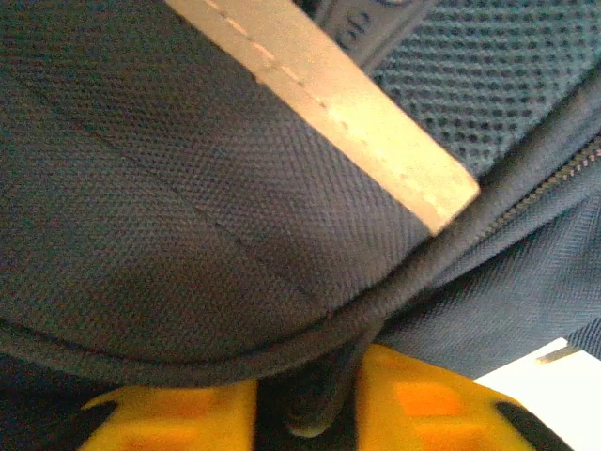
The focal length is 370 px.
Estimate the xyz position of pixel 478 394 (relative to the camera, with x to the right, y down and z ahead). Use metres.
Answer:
(0.032, 0.030, 0.066)

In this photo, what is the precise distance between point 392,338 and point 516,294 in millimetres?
29

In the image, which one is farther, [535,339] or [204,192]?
[535,339]

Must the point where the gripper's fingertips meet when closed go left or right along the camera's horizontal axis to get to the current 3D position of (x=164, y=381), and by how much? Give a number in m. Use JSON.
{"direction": "left", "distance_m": 0.024}

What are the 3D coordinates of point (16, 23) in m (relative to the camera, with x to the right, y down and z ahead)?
(-0.036, -0.026, 0.048)

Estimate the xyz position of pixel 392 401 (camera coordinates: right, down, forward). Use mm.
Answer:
(16, 30, 64)

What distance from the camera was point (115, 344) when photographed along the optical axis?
6.2 cm

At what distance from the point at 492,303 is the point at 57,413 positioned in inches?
3.69

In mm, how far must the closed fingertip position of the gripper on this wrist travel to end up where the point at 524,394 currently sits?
70

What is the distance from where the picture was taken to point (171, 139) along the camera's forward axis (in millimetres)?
54

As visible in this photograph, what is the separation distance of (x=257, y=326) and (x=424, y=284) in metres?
0.029

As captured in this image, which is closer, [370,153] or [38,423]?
[370,153]

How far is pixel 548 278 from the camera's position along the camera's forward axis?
0.265 feet

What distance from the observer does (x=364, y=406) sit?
69mm

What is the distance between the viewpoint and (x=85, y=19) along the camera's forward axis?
1.92 inches

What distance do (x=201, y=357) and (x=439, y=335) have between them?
5.2cm

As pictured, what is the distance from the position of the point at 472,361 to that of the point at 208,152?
0.081m

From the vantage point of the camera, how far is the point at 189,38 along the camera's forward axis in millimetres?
50

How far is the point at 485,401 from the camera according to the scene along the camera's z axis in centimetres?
6.4

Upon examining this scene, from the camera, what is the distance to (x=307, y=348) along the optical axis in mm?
63

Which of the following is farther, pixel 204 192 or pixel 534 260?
pixel 534 260

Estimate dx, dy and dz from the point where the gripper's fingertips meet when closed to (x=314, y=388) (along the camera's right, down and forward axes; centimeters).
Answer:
(0.2, -0.2, -1.9)

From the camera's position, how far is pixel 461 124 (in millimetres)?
52

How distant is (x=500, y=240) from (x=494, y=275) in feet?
0.044
